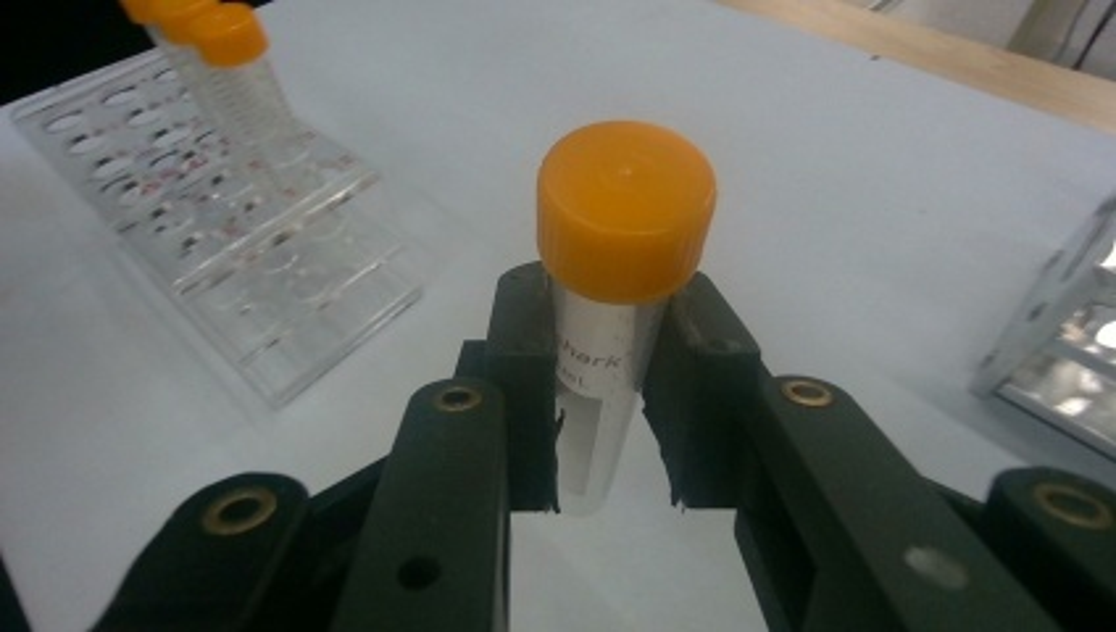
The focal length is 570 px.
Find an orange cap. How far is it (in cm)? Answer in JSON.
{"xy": [625, 177], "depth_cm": 5.9}
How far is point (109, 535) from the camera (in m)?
0.205
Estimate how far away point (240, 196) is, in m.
0.206
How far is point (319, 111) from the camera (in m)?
0.361
